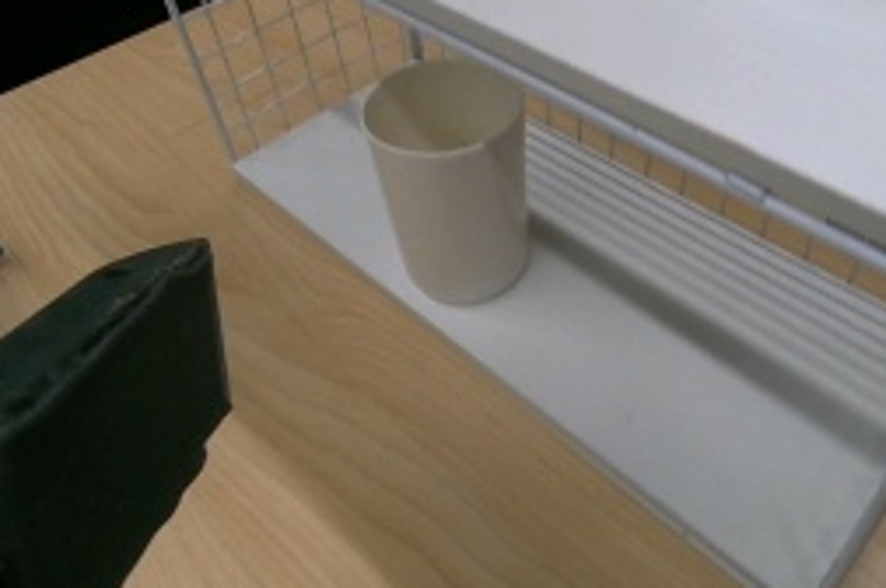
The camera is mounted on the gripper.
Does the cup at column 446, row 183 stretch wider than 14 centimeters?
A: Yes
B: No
B
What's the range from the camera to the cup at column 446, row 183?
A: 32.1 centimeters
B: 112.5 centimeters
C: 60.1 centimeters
A
